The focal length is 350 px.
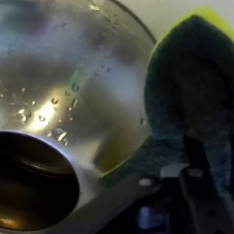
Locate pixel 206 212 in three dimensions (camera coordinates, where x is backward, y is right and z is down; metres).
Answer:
(-0.095, 0.025, 0.026)

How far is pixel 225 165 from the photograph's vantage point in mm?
139

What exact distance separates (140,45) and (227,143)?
0.113 m

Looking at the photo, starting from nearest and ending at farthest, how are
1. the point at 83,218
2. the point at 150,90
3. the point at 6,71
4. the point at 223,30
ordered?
the point at 83,218 → the point at 223,30 → the point at 150,90 → the point at 6,71

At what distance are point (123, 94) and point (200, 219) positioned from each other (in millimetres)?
123

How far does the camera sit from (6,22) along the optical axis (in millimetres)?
205

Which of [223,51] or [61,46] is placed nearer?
[223,51]

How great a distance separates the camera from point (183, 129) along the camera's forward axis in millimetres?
152

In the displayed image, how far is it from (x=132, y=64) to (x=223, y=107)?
0.287 feet

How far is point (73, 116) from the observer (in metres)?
0.196

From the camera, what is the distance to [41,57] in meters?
0.199

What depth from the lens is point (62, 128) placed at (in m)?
0.193

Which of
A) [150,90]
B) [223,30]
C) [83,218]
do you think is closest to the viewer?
[83,218]

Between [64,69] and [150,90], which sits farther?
[64,69]

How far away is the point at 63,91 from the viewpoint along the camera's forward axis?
0.197m

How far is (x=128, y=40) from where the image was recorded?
0.739ft

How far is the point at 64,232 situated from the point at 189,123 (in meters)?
0.074

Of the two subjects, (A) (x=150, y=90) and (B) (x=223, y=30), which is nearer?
(B) (x=223, y=30)

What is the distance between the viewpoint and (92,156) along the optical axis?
0.646 ft

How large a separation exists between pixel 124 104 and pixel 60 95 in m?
0.037

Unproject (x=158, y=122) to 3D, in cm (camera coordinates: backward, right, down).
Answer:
(-15.5, 1.8, 0.3)

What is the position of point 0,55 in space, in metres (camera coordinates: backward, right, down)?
(-0.197, -0.062, -0.033)

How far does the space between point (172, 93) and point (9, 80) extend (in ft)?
0.302
